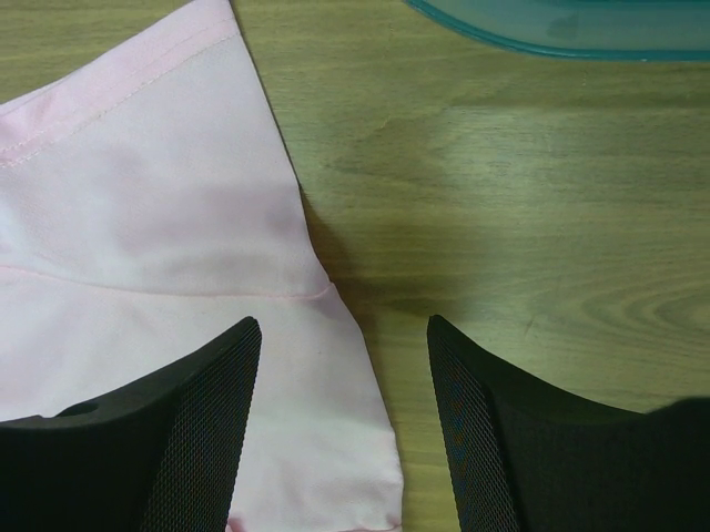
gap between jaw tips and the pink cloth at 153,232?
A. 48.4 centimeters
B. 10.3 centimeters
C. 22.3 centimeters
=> B. 10.3 centimeters
